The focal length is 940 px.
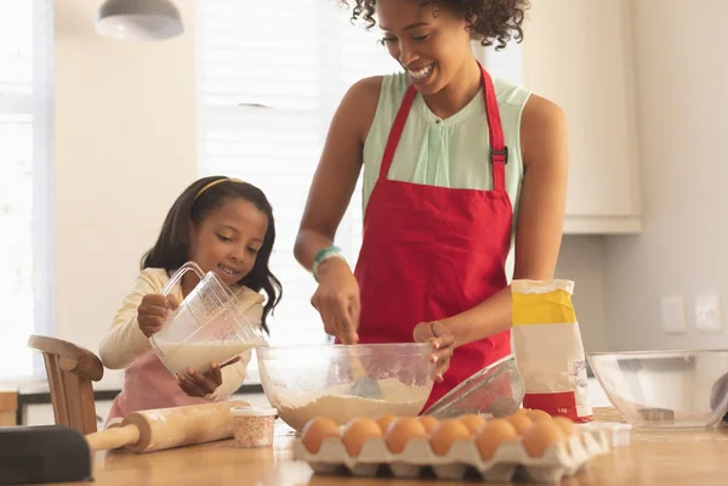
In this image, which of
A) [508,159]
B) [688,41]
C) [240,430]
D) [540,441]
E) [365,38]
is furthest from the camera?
[365,38]

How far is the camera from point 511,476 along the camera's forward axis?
0.74 meters

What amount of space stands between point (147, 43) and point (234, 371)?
1.74 metres

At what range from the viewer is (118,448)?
41.4 inches

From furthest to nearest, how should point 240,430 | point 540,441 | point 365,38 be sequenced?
point 365,38 → point 240,430 → point 540,441

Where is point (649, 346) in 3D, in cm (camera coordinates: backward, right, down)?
(-308, 94, 34)

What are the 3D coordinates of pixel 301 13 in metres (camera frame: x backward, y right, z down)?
(-3.35, -0.22, -0.82)

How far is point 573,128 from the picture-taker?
10.1 feet

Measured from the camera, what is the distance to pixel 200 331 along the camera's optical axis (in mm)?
1248

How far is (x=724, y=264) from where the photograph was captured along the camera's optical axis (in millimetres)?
2727

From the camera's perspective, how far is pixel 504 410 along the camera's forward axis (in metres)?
1.17

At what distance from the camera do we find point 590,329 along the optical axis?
3.30 metres

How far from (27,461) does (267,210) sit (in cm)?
122

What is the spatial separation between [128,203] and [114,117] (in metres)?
0.29

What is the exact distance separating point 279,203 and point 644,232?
1235 mm

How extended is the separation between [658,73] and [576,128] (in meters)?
0.31

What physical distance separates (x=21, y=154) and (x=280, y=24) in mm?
991

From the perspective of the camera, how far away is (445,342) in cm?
115

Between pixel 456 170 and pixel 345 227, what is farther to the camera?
pixel 345 227

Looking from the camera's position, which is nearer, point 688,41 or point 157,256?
point 157,256

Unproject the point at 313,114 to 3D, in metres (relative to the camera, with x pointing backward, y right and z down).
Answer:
(-3.35, -0.18, -0.46)

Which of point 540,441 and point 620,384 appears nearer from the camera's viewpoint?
point 540,441

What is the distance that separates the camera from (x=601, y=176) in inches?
122
